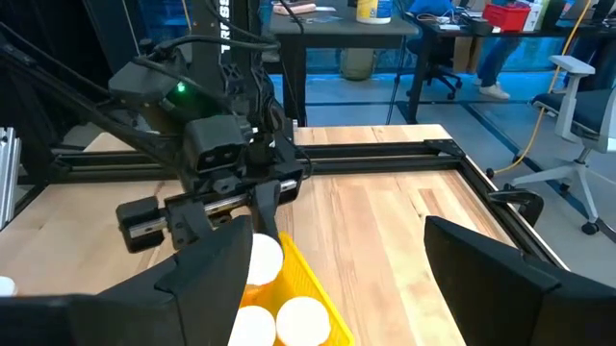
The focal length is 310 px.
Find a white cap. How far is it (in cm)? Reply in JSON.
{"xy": [302, 318], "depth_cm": 26.5}
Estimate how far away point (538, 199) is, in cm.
46.1
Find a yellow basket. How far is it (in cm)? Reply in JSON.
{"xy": [295, 283], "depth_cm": 34.7}
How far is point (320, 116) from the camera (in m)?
2.75
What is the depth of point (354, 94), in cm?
316.9
